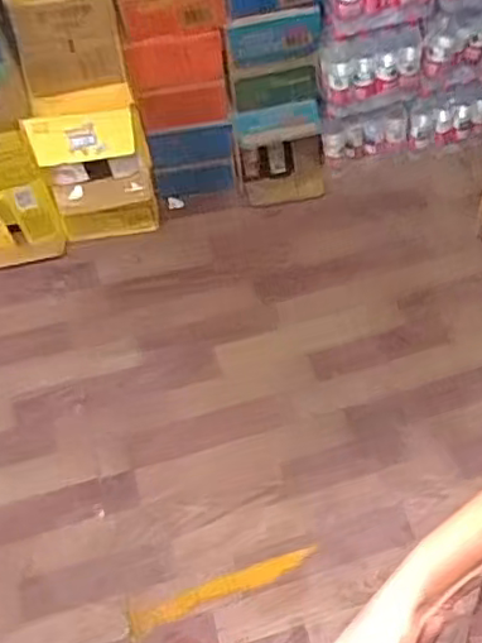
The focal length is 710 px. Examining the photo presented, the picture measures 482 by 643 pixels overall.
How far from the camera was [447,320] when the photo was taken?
1.853 metres

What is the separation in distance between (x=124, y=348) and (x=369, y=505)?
0.745m

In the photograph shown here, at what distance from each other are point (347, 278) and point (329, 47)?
0.598m

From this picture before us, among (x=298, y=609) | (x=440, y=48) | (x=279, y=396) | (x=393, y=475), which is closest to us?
(x=298, y=609)

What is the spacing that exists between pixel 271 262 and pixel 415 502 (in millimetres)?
809

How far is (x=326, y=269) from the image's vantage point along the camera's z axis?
205.3 cm

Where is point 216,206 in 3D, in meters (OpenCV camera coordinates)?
(-0.060, -0.321, 2.126)

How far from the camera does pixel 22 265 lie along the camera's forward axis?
2053mm

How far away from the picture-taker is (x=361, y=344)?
185.2 cm

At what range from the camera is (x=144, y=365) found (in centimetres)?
185.0

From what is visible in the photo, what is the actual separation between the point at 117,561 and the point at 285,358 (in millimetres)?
644

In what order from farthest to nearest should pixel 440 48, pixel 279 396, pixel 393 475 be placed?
pixel 440 48 → pixel 279 396 → pixel 393 475

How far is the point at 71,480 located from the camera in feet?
5.446

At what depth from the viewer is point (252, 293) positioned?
6.515 feet

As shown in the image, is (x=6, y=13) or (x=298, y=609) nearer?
(x=298, y=609)

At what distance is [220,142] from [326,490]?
3.448 ft

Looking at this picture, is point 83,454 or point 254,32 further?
point 254,32

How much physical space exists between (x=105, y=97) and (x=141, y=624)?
121.4 cm

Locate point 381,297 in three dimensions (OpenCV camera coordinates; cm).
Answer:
(40.0, -6.5, 199.1)

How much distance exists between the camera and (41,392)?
1.804 meters

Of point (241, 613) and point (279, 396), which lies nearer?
point (241, 613)

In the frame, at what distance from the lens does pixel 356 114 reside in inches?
81.10

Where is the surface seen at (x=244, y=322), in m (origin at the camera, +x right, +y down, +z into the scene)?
(0.015, 0.009, 1.917)
